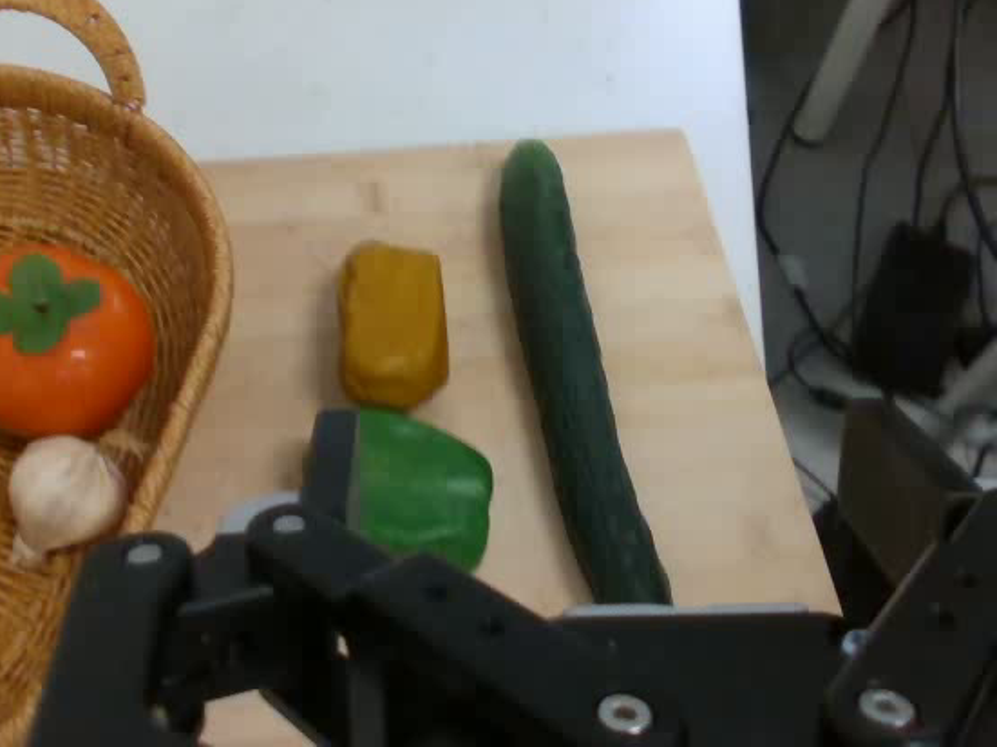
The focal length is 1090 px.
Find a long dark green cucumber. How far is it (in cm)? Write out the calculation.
Pixel: (608, 530)
Edges: (534, 388), (602, 370)
Span in the image = sqrt((602 - 534)**2 + (388 - 370)**2) = 70 px
Physical span ~ 3.4 cm
Depth = focal length * physical span / span in the image = 1090 * 3.4 / 70 = 52.9 cm
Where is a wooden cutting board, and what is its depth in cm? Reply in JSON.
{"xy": [704, 449], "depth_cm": 54.3}
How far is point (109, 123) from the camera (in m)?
0.544
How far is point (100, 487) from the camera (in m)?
0.462
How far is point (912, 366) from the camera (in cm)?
123.1
